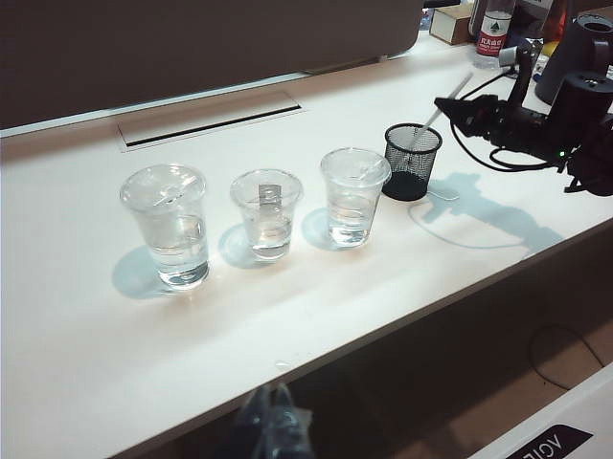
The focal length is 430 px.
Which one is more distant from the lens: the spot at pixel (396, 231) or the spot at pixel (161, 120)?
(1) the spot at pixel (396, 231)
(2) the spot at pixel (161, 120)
(2)
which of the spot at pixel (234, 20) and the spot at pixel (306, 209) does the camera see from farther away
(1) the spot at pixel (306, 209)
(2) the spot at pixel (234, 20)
(2)
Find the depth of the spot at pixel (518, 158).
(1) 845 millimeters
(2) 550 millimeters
(1)
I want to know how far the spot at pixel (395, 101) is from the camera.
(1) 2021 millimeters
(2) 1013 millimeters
(2)
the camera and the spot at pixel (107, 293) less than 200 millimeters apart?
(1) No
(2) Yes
(1)
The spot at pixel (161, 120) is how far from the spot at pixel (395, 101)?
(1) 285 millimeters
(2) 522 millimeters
(2)
